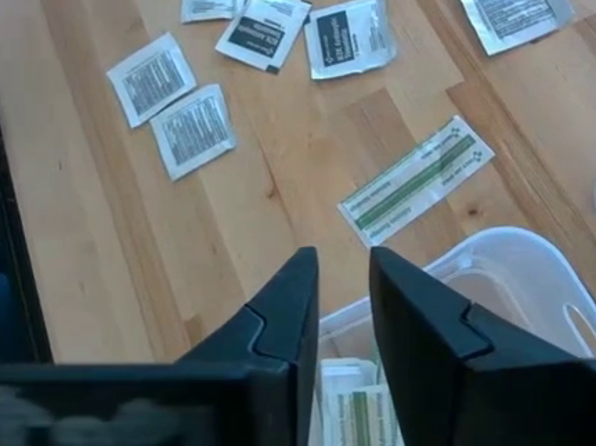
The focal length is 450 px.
Question: Dragging the green-and-white strip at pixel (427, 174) to the left in the image: toward the centre or away from the centre?
A: away from the centre
B: toward the centre
Answer: B: toward the centre

Question: If you cut the picture in two and binned the half with the green-and-white strip, which half, right or left, did you bin?
A: left
B: right
Answer: B: right

